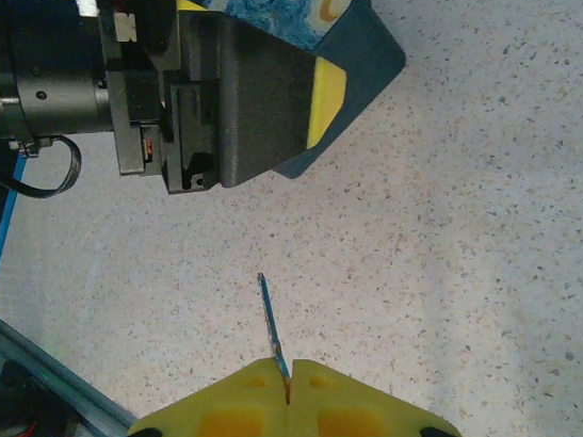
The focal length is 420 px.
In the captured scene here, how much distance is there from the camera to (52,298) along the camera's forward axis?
0.526 metres

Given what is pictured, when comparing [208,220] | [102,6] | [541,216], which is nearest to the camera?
[102,6]

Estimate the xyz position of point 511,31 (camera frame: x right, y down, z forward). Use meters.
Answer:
(0.132, -0.112, 0.253)

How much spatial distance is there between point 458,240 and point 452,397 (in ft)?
0.288

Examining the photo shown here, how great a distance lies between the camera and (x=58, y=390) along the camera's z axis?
0.470 m

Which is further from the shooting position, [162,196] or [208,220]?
[162,196]

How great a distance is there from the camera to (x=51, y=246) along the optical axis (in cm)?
55.9

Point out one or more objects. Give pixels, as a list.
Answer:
- key (272, 324)

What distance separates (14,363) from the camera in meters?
0.537

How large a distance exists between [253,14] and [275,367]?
0.260 meters

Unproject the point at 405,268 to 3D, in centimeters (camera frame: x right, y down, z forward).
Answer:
(7.1, 3.1, 26.0)

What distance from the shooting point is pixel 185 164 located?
156 mm

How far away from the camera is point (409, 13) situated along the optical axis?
29.8cm

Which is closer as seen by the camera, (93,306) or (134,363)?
(134,363)

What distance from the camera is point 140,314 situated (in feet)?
1.342

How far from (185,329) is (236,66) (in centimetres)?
28.3

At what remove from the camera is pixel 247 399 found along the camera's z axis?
0.236ft

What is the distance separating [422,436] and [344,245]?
0.230 meters
